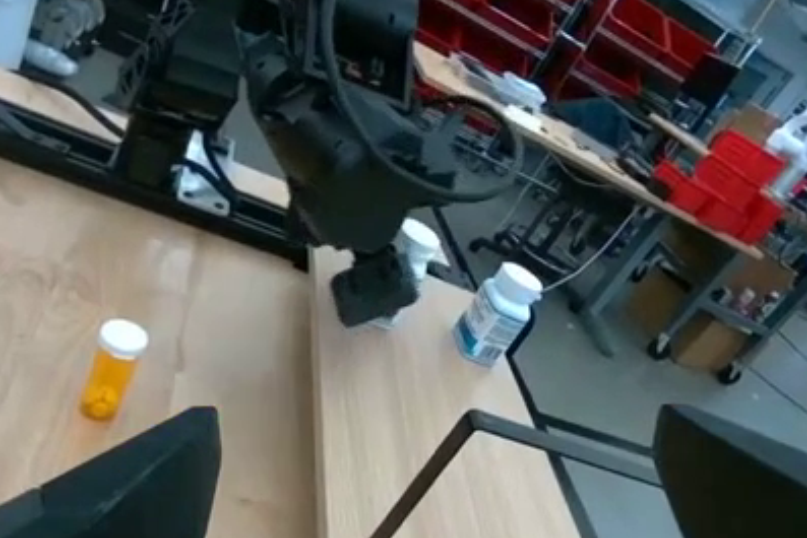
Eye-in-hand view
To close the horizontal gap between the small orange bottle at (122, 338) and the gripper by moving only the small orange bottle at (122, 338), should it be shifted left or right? Right
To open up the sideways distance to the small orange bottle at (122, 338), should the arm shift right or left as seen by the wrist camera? Right
